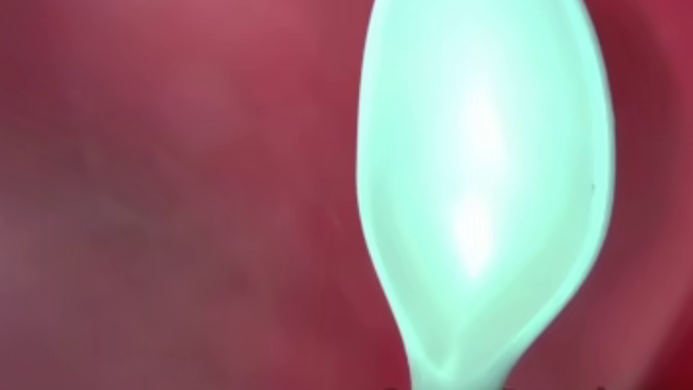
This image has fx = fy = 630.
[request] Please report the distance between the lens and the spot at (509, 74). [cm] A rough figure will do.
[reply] 8
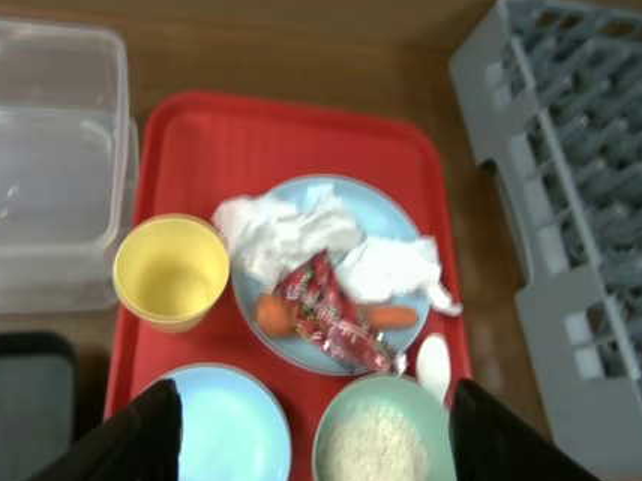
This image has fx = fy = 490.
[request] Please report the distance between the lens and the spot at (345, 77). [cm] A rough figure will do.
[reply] 56
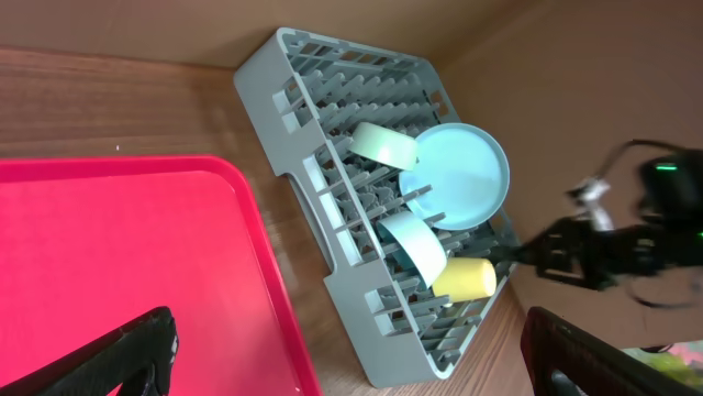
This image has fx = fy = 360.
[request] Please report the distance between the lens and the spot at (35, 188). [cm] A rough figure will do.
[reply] 29
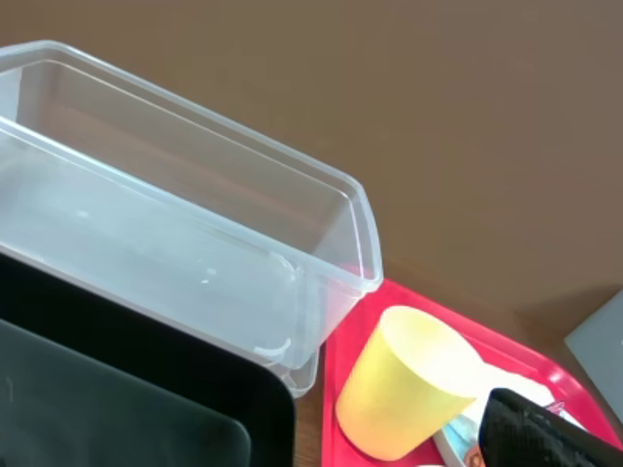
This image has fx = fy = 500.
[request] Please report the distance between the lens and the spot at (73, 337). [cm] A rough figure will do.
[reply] 28
